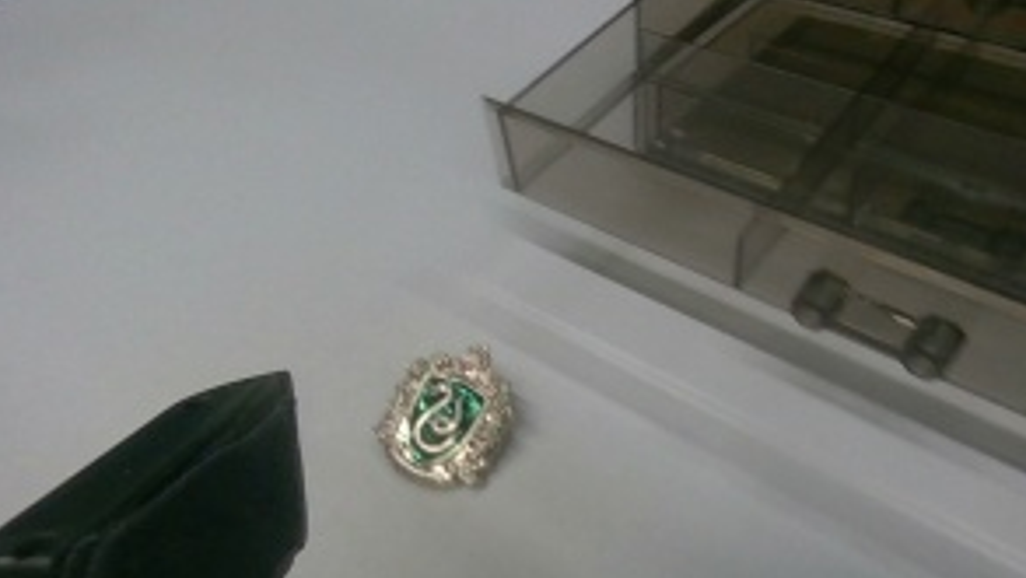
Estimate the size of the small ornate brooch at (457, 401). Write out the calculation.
Actual size: about 3.8 cm
Edge pixels: (420, 476), (484, 348)
Apparent size = sqrt((484 - 420)^2 + (476 - 348)^2) = 143 px
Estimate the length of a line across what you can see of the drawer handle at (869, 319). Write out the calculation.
Actual size: about 3.3 cm
Edge pixels: (801, 289), (951, 355)
Apparent size = sqrt((951 - 801)^2 + (355 - 289)^2) = 164 px
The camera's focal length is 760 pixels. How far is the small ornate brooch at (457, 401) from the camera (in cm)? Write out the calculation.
Distance from the camera = focal length * actual size / apparent size = 760 * 3.8 / 143 = 20.2 cm
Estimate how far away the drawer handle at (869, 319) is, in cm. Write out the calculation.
Distance from the camera = focal length * actual size / apparent size = 760 * 3.3 / 164 = 15.3 cm
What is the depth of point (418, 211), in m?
0.27
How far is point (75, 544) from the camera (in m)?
0.06
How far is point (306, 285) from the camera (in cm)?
24.9
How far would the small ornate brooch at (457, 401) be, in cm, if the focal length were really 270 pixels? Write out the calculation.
Distance from the camera = focal length * actual size / apparent size = 270 * 3.8 / 143 = 7.2 cm
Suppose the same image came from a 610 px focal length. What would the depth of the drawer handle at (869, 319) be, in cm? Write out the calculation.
Distance from the camera = focal length * actual size / apparent size = 610 * 3.3 / 164 = 12.3 cm
